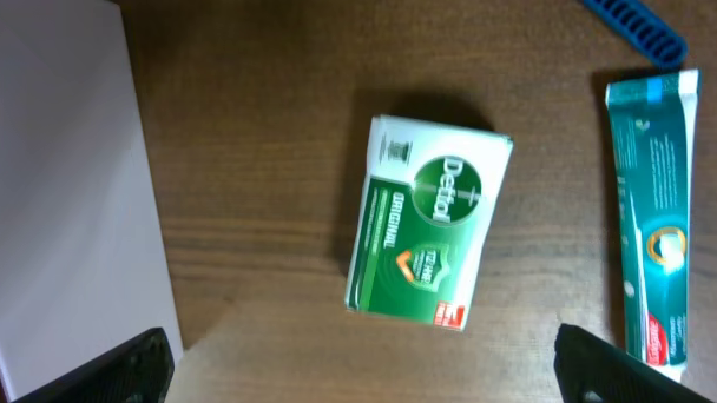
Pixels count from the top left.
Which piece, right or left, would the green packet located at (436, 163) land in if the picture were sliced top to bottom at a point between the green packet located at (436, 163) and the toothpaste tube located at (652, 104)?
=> left
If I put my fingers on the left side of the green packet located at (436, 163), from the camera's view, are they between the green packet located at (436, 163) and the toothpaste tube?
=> no
